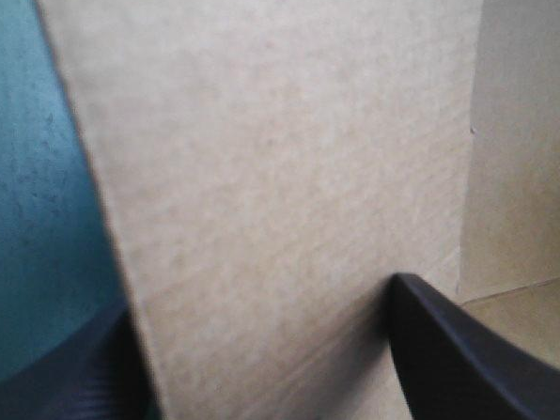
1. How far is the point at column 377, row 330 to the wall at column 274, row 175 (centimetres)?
My estimate is 6.1 centimetres.
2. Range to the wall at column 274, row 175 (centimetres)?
About 8.1 centimetres from the camera.
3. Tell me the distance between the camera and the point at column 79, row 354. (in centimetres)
That's 8.3 centimetres.
